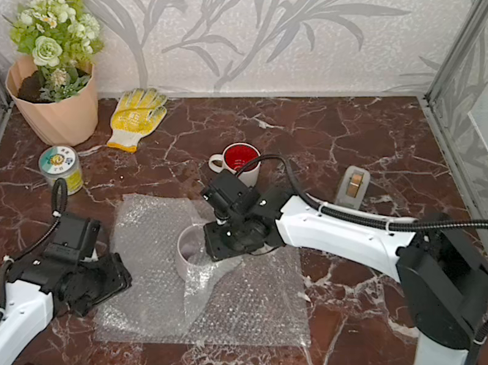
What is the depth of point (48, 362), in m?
0.814
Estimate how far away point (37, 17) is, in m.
0.920
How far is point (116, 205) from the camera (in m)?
1.011
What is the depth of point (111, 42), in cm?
113.1
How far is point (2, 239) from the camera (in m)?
0.965
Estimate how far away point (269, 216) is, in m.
0.630
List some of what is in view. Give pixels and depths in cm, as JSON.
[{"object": "yellow white work glove", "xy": [138, 112], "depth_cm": 117.7}, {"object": "grey tape dispenser", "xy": [356, 180], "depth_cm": 99.4}, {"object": "beige flower pot", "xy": [72, 118], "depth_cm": 100.2}, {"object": "green white artificial flowers", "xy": [62, 43], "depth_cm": 96.3}]
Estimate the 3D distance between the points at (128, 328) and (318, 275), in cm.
38.9
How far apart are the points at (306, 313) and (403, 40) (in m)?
0.718
